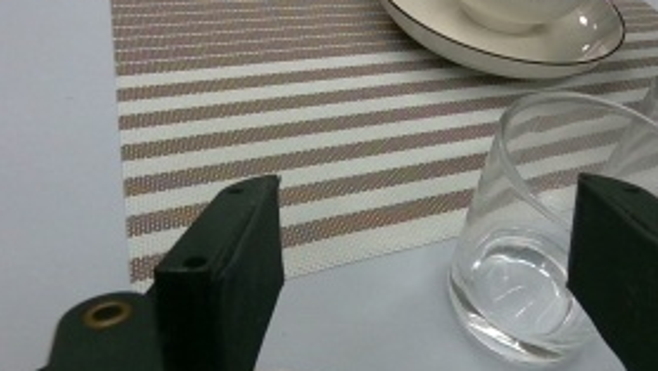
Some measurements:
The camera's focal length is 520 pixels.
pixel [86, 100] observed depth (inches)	11.0
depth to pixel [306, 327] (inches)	8.0
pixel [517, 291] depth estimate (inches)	6.8
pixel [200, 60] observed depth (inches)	12.3
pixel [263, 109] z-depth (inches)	11.3
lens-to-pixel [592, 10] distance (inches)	14.4
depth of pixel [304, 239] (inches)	9.1
